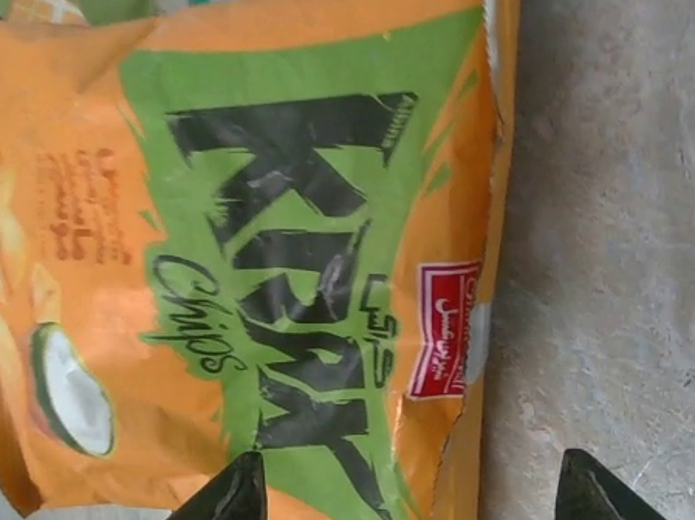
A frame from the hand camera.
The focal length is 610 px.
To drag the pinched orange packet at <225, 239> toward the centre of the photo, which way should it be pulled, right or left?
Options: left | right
right
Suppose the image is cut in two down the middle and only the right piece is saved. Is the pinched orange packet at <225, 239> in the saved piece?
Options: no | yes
no
